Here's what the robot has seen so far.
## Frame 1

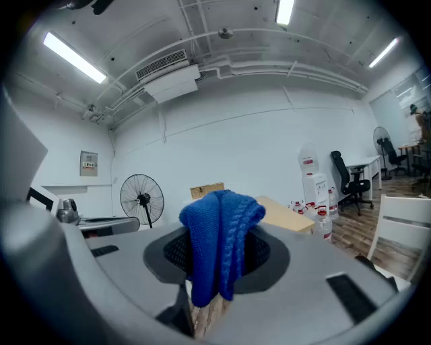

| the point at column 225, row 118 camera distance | 1.80m |
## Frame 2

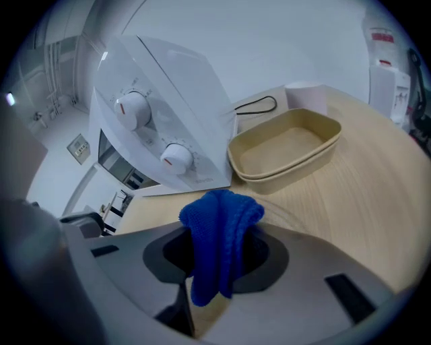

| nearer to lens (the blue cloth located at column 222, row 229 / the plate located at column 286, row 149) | the blue cloth |
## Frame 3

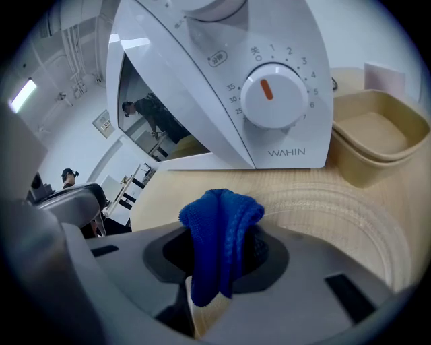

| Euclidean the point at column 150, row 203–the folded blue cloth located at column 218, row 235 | 0.30m |
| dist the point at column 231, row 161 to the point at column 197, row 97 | 0.08m |
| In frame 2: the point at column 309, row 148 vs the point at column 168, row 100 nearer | the point at column 168, row 100 |
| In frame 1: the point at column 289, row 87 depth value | 1.66m |
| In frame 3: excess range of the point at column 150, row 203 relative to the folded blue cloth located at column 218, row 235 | 0.21m |
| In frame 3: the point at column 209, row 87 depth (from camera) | 0.07m |
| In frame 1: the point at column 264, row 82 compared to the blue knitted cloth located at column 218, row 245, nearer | the blue knitted cloth located at column 218, row 245 |
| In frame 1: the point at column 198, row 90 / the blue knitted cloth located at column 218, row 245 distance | 2.64m |
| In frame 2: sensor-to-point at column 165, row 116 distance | 0.09m |
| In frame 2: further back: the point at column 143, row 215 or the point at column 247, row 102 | the point at column 247, row 102 |
